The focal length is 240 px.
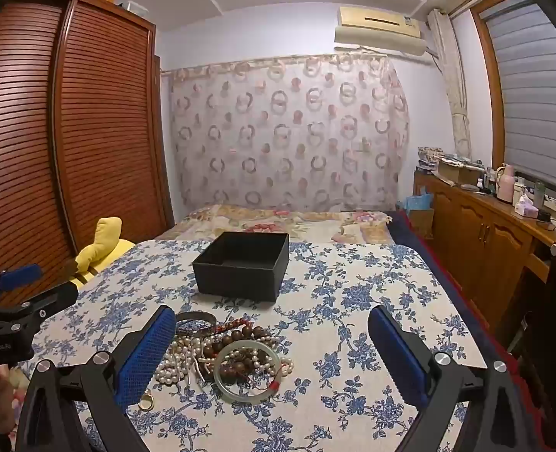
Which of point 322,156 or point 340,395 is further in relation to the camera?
point 322,156

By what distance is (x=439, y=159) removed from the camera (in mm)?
1522

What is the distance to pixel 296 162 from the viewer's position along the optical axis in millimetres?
2163

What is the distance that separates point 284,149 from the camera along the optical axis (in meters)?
2.136

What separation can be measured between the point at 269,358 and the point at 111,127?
1.230 metres

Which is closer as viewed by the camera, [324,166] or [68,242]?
[68,242]

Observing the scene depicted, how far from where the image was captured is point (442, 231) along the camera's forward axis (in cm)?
152.6

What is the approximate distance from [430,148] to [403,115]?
430mm

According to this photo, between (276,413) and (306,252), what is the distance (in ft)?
1.096

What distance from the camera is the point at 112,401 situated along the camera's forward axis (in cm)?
3.9

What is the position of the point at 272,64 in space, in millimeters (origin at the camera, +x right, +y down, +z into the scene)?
(-44, -1524, 1857)

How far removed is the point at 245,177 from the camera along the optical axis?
2.261 m

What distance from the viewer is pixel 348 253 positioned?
464 millimetres

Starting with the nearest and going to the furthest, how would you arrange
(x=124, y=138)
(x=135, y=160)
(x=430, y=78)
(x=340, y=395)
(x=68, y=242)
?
(x=340, y=395) → (x=68, y=242) → (x=124, y=138) → (x=135, y=160) → (x=430, y=78)

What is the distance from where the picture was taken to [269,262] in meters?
0.439

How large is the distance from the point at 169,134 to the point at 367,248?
234.5cm

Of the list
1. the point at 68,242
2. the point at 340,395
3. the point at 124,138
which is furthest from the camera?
the point at 124,138

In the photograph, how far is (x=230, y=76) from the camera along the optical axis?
1.929m

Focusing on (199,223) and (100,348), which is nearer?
(100,348)

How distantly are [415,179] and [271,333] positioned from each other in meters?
2.297

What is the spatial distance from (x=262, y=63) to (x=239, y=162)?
1.013m

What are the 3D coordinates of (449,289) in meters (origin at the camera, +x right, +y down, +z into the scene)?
(0.648, 0.223, 0.699)

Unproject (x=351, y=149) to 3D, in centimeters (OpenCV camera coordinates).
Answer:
(68.0, -71.7, 205.0)
